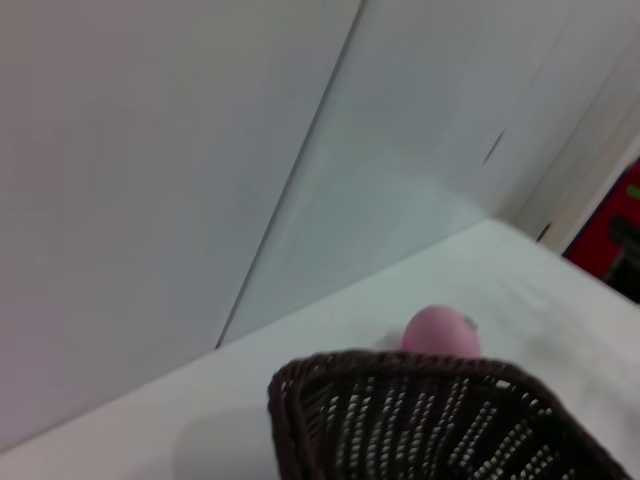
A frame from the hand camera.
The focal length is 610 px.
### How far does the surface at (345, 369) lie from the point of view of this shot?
I'd say 13.4 in.

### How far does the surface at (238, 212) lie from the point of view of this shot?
I'd say 14.2 in.

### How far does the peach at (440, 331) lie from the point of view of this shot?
I'd say 19.5 in.

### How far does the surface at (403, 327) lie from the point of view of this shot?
I'd say 22.5 in.

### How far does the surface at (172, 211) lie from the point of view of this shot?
I'd say 12.3 in.

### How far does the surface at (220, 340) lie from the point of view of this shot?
I'd say 17.5 in.

